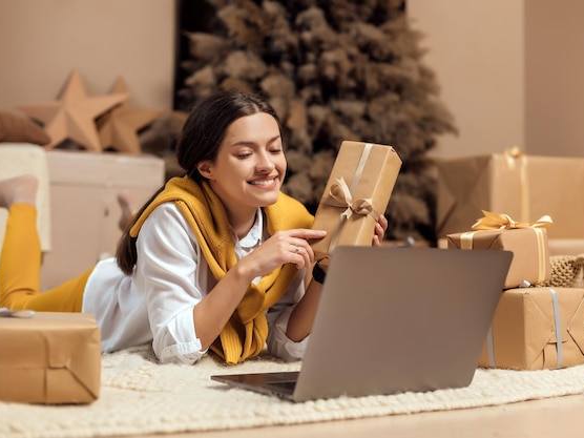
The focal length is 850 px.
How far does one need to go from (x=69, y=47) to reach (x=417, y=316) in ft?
7.86

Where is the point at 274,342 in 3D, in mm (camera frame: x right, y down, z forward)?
(-33, 236, 1612)

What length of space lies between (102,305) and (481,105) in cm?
215

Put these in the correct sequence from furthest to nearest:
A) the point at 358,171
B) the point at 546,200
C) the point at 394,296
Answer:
the point at 546,200 → the point at 358,171 → the point at 394,296

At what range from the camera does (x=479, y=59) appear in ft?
11.2

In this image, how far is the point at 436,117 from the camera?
3.06 meters

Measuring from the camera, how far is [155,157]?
3.03 meters

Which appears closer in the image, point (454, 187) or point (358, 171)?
point (358, 171)

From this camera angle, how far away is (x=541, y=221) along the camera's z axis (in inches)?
62.5

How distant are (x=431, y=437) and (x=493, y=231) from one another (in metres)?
0.61

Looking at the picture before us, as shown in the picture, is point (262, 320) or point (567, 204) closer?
point (262, 320)

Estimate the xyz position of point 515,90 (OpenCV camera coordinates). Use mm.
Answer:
(909, -522, 3440)

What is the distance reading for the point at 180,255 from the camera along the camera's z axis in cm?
146

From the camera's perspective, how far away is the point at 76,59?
3.17 m

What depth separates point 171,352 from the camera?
142cm

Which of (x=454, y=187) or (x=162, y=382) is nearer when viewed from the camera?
(x=162, y=382)

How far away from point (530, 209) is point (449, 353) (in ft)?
5.46

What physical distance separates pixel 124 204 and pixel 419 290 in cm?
154

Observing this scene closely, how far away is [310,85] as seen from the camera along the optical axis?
2.94 metres

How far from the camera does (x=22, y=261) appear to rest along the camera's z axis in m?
1.97

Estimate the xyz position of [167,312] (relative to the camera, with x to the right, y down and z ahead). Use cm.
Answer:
(-21, 16, 143)

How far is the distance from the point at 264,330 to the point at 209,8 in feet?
6.47

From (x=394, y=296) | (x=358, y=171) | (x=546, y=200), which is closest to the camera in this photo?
(x=394, y=296)
